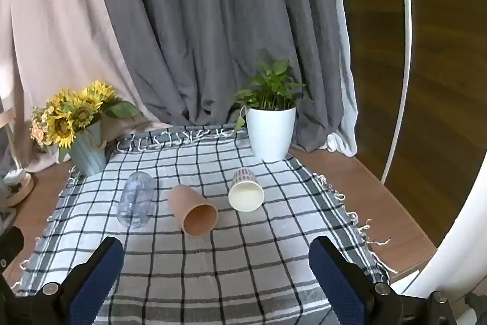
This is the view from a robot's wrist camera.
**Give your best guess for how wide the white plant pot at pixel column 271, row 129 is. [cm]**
around 12.3 centimetres

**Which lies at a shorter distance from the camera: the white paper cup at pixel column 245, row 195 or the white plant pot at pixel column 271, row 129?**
the white paper cup

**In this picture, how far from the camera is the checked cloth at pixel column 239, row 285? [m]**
around 0.349 metres

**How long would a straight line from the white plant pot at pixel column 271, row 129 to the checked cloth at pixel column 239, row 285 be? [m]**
around 0.397 metres

